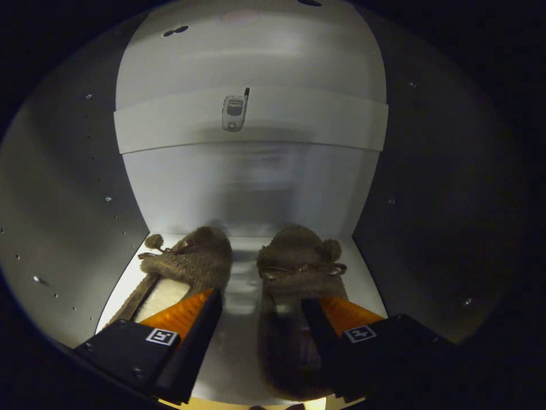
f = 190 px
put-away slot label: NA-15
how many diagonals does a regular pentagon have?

A regular pentagon has five diagonals.

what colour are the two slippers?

Brown

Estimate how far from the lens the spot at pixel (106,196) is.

about 0.165 m

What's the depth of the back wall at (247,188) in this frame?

about 0.227 m

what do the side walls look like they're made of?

They look like grey-painted metal or hard board.

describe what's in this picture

A fisheye view down into a pale compartment with grey side walls, holding a pair of brown fuzzy slippers, with a phone picture on the back and two gripper fingers in front.

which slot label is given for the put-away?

The put-away slot label is NA-15.

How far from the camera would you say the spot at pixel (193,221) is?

about 0.258 m

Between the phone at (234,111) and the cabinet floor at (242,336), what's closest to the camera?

the cabinet floor

